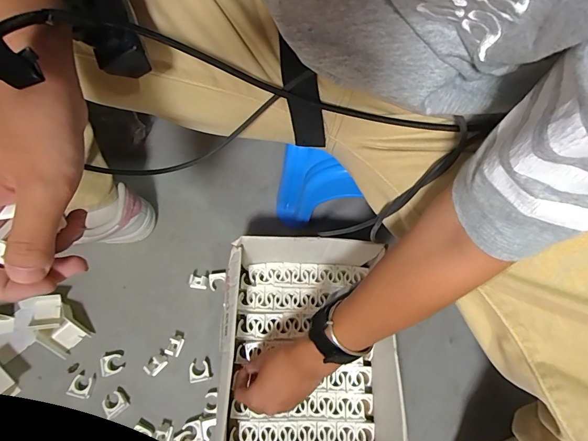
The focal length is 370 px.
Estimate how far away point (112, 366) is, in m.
0.51
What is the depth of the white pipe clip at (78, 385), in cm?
50.4
